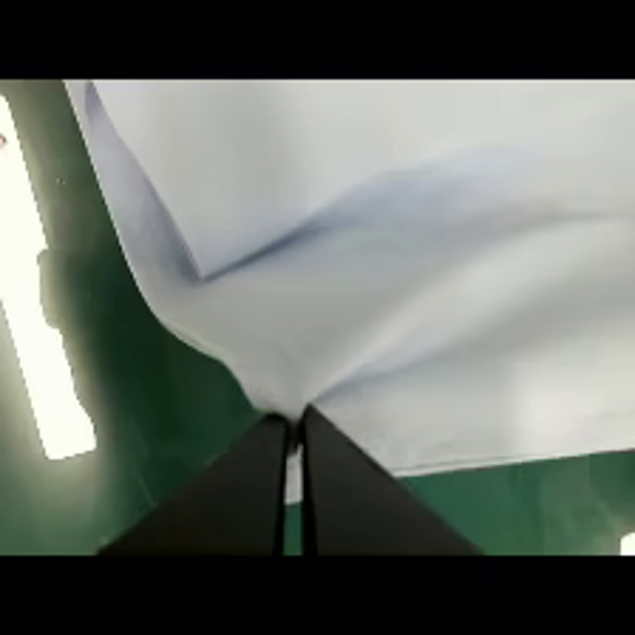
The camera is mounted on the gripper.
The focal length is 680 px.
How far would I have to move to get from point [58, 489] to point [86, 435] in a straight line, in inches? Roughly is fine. Roughly 1 inch.
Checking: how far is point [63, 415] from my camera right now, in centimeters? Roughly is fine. Around 31 centimeters.
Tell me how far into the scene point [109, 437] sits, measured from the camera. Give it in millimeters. Its depth is about 316 millimeters.
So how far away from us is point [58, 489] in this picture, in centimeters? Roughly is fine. That's 32 centimeters.
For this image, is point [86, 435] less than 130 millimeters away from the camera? No.
